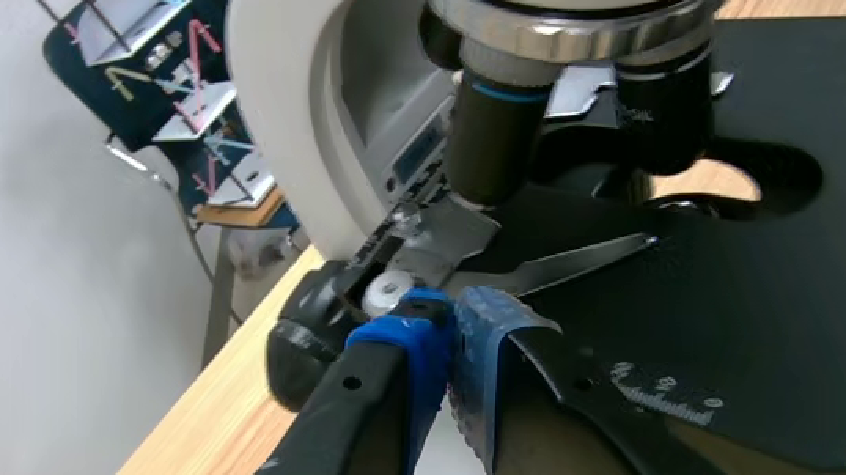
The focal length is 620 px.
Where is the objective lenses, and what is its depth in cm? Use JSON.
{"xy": [494, 140], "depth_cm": 14.2}
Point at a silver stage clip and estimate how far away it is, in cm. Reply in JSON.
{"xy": [581, 260], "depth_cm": 15.6}
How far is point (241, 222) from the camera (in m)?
1.128
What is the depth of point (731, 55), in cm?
18.1
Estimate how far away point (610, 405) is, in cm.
8.8
